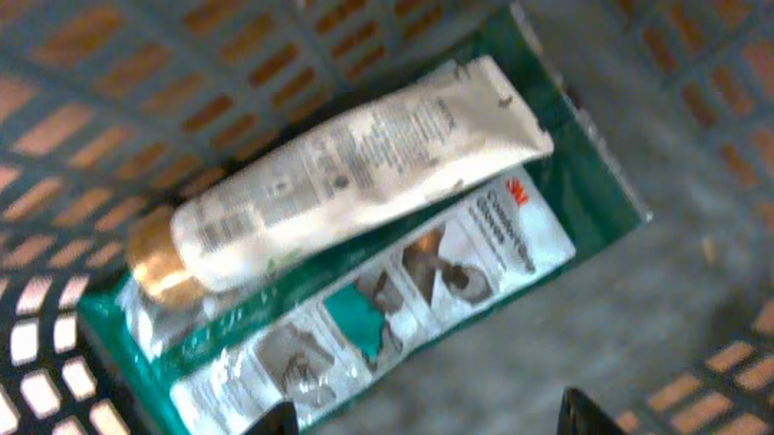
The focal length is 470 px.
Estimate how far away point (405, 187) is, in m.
0.230
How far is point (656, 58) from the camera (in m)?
0.241
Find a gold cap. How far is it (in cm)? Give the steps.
Pixel: (162, 260)
Opposite edges: (143, 222), (180, 307)
Size in the image = sqrt((180 - 143)**2 + (307 - 222)**2) = 93 px
Physical size ~ 4.7 cm
Distance = focal length * physical size / size in the image = 470 * 4.7 / 93 = 23.8 cm
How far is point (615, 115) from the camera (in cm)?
25.7
